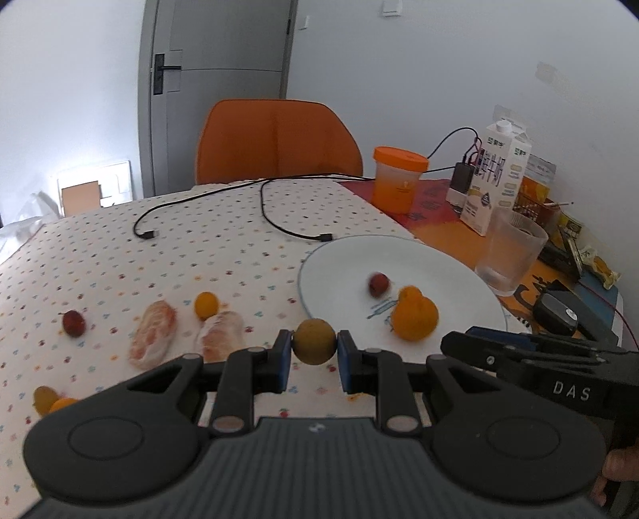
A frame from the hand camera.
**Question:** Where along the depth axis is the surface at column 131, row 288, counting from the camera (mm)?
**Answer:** Around 273 mm.

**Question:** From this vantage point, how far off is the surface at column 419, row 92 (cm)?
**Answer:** Around 87.2 cm.

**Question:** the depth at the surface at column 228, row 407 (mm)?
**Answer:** Around 65 mm.

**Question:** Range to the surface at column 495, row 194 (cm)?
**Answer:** Around 45.4 cm.

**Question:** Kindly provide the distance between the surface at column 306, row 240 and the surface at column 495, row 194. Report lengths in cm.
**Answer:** Around 35.2 cm.

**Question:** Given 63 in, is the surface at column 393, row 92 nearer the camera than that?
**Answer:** Yes.

